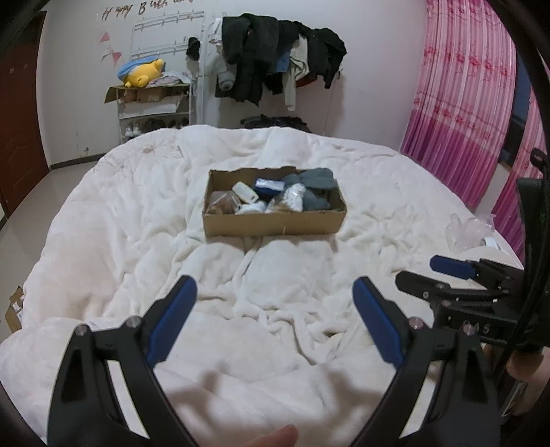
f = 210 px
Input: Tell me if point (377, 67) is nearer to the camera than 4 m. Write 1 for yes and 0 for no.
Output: 1
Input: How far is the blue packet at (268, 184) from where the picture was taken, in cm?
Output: ~38.7 cm
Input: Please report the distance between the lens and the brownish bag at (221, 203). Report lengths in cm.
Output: ~36.2 cm
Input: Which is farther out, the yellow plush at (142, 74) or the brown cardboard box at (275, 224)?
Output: the yellow plush
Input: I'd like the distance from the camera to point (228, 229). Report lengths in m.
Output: ~0.365 m
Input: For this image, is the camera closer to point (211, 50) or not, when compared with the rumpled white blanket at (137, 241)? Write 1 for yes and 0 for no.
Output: 0
